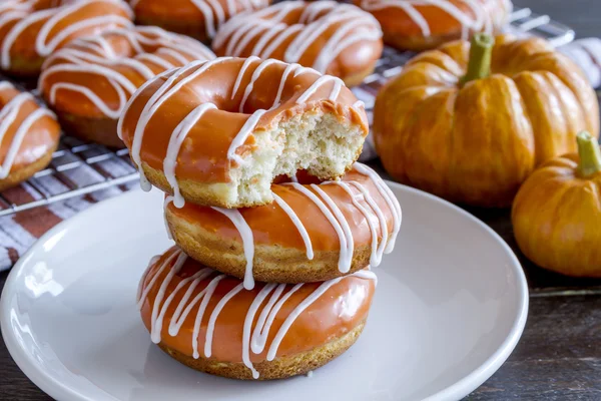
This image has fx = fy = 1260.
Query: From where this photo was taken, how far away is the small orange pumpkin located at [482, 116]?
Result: ~54.9 centimeters
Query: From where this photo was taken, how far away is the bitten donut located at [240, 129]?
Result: ~39.8 centimeters
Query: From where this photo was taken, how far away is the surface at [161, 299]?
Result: ~43.5 centimeters
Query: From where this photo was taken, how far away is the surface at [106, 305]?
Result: ~47.1 centimeters
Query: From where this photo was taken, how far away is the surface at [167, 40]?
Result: ~67.2 centimeters
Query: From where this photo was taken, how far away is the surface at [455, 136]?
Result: ~55.5 centimeters
